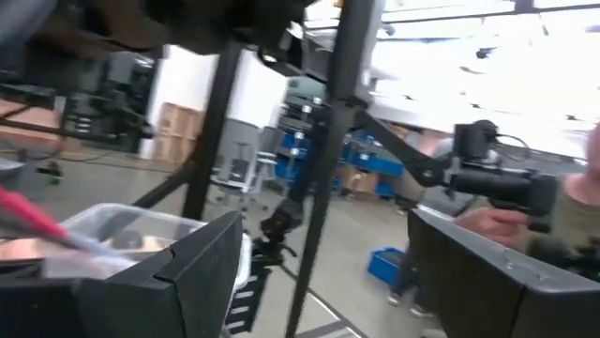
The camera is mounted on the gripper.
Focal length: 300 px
From where the camera stands, is the point at (16,105) or the point at (123,279) closer?

The point at (123,279)

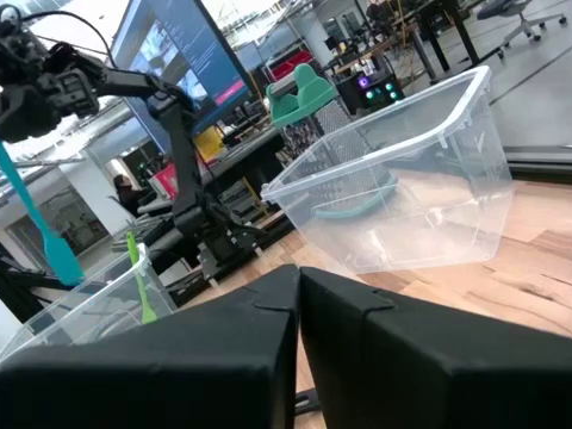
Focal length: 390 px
From where the camera stands, is the point at (349,247) or the point at (335,99) closer?

The point at (349,247)

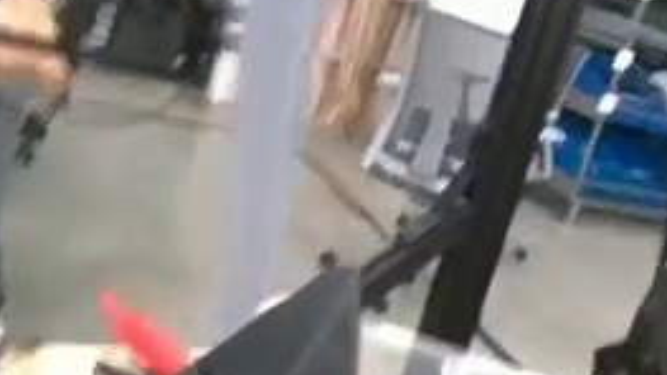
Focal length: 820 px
From where the camera stands, is the point at (579,333) or the point at (77,13) closer?

The point at (77,13)

